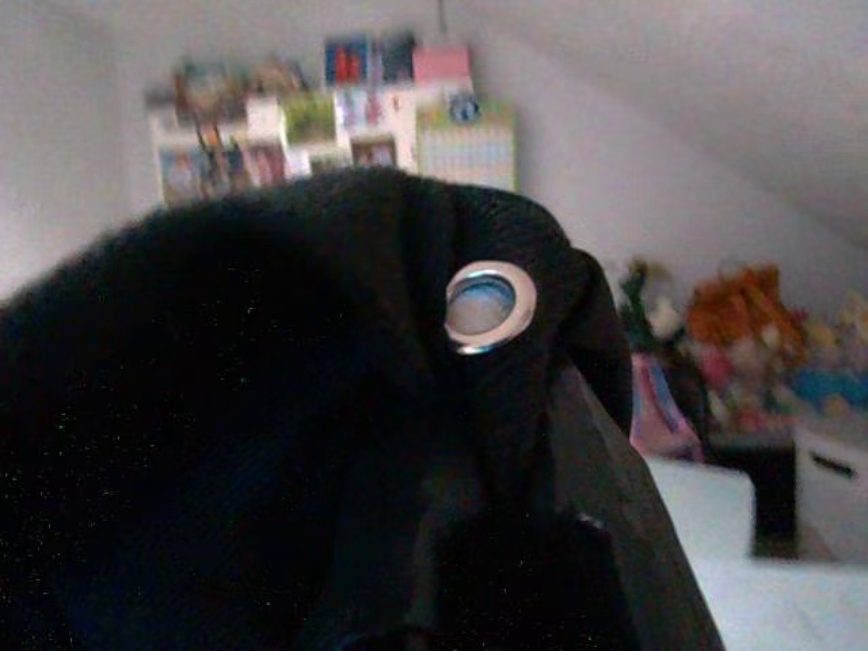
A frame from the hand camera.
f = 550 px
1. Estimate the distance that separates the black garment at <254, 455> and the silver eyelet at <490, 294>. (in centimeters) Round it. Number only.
4
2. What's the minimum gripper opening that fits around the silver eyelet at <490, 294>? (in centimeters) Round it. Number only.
1
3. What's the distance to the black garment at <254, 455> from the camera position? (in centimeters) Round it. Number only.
7
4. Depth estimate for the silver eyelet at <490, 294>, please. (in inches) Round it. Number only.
3
